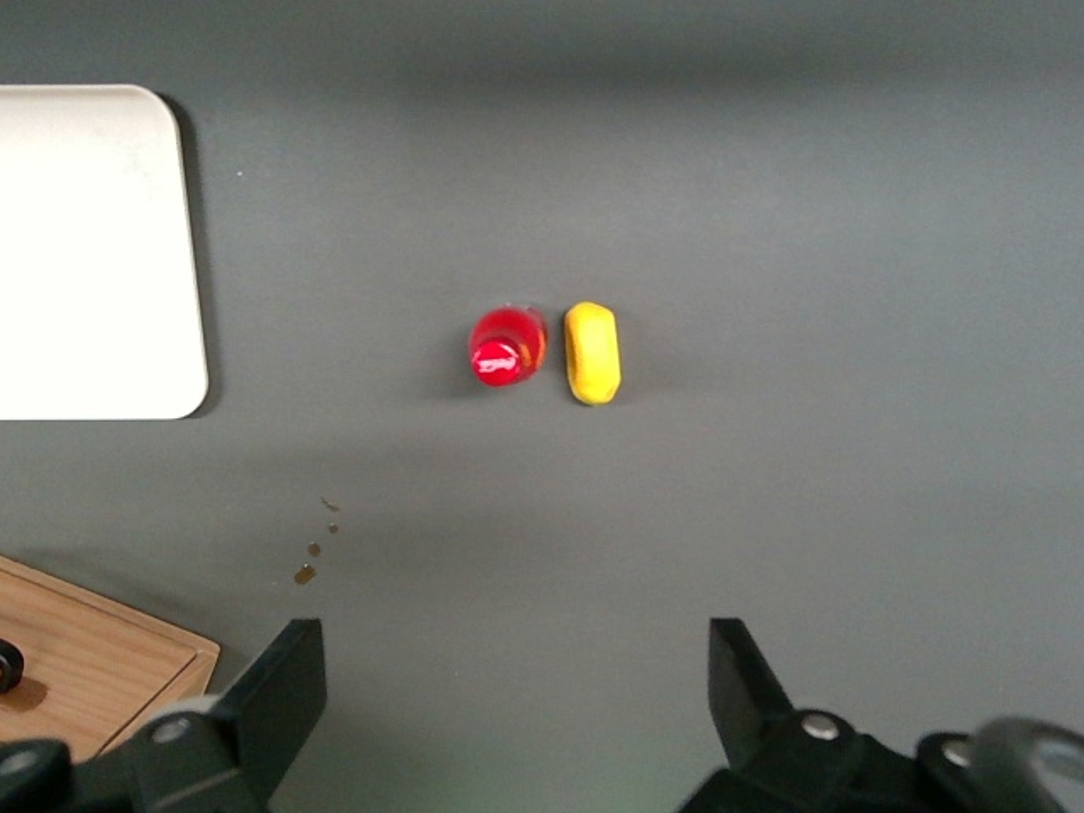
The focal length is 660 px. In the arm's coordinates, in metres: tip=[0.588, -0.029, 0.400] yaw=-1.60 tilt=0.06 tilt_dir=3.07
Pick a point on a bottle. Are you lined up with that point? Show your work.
Bottle: pixel (505, 346)
Spot straight below the gripper: (542, 378)
Offset right in the picture ≈ -0.016 m
Offset up in the picture ≈ 0.046 m
Picture right, in the arm's axes = (cos(yaw), sin(yaw)) = (cos(-1.60), sin(-1.60)) = (-0.029, -1.000)
Picture up, in the arm's axes = (-sin(yaw), cos(yaw)) = (1.000, -0.029)
Move = offset right × picture right + offset up × picture up = -0.016 × (-0.029, -1.000) + 0.046 × (1.000, -0.029) = (0.046, 0.015) m
New position = tip + move = (0.588, -0.029) + (0.046, 0.015) = (0.634, -0.014) m
Length of the move = √(0.046² + 0.015²) = 0.048 m
Lined up (within 0.02 m)? 0.048 ≥ 0.02, so no
